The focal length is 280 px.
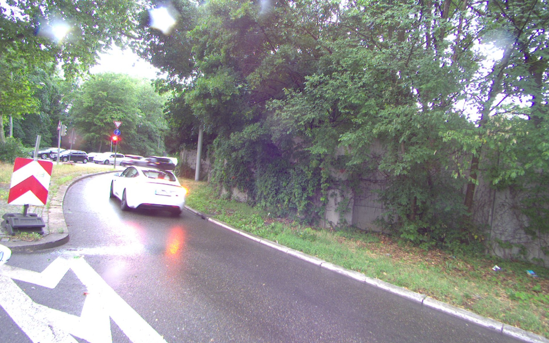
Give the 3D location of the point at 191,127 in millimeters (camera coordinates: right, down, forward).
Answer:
(-7936, -4709, 26467)

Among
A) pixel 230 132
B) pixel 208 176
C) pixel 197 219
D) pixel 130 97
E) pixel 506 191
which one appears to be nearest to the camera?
pixel 506 191

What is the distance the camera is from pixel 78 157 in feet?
109

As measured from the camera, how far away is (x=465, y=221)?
24.2 ft

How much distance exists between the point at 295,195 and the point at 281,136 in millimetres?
2513

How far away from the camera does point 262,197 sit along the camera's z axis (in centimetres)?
1059

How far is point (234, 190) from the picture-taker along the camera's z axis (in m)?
13.8

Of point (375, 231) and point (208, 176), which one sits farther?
point (208, 176)

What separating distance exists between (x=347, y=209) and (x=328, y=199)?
2.28 ft

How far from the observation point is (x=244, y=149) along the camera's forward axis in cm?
921

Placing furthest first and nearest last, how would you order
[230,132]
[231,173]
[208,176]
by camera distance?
[208,176]
[231,173]
[230,132]

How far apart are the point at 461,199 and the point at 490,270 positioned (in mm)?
1661

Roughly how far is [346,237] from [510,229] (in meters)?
4.13

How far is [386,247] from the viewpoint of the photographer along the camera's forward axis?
736cm

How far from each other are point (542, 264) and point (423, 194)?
10.6ft

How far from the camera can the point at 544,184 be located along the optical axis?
651 cm

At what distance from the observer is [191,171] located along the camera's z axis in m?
24.8

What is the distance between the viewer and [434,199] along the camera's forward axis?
7.18 metres

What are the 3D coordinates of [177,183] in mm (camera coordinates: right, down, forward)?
(-3196, 118, 9139)

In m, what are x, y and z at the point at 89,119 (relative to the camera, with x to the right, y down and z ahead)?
(-34.23, -10.51, 51.89)

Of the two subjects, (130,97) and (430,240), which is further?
(130,97)

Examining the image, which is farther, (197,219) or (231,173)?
(231,173)

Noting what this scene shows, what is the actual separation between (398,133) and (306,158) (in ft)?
13.7
